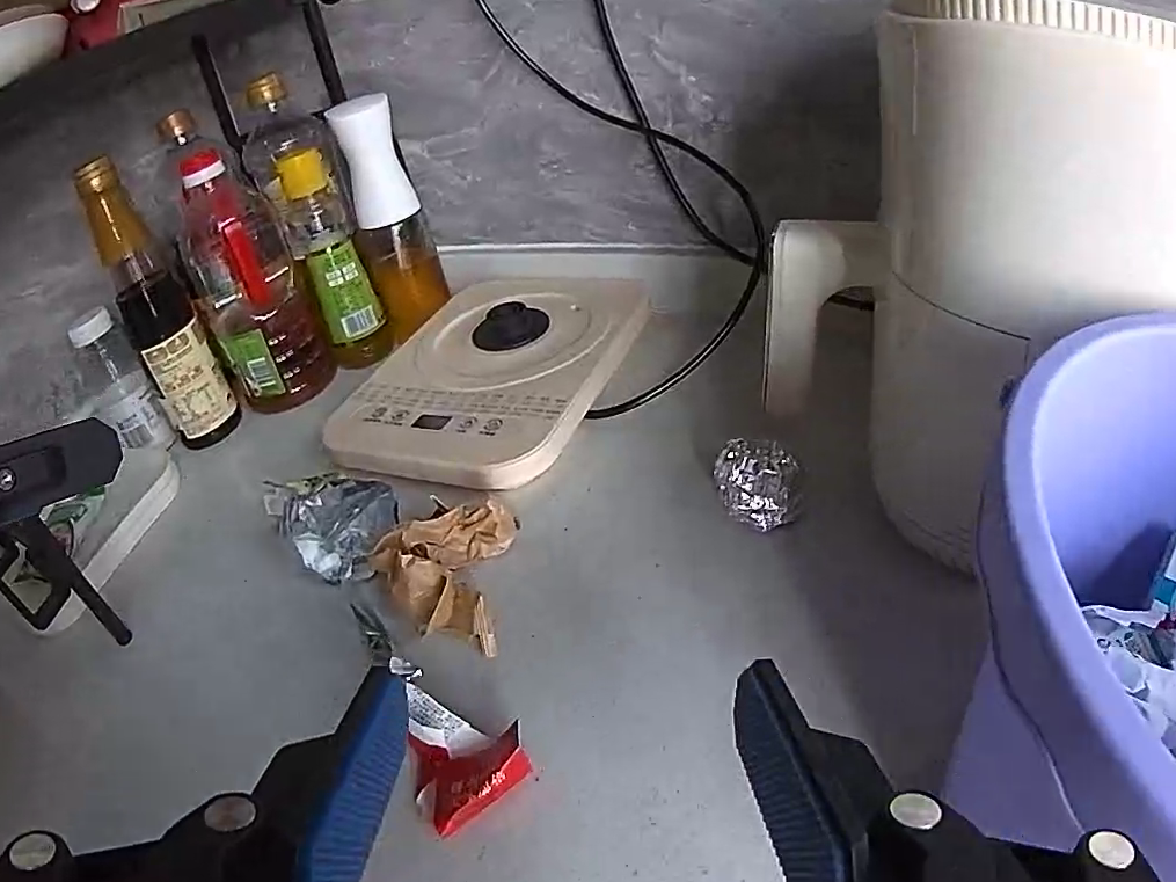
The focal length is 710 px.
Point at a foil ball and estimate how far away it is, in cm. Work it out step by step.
Location: (756, 486)
Edges: (757, 441), (757, 530)
Span in the image = 530 − 441 = 89 px
Physical span ≈ 4.4 cm
Distance from the camera = focal length × physical span / span in the image = 710 × 4.4 / 89 = 35.1 cm
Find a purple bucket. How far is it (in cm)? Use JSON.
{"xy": [1060, 740], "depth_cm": 9.3}
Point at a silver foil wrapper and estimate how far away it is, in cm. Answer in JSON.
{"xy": [329, 523], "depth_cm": 34.8}
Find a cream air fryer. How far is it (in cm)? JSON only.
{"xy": [1088, 218], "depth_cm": 16.9}
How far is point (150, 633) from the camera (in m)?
0.38
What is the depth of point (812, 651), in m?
0.29
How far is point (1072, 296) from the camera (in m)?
0.19
